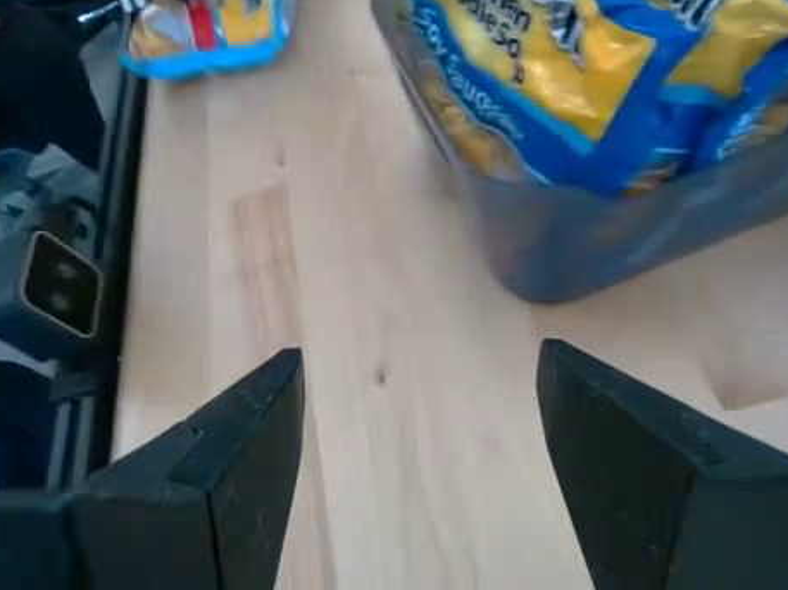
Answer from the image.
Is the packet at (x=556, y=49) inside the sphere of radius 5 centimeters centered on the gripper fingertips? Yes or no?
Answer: no
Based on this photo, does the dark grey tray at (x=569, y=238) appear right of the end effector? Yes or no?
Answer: yes
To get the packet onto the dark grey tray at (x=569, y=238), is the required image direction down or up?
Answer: down
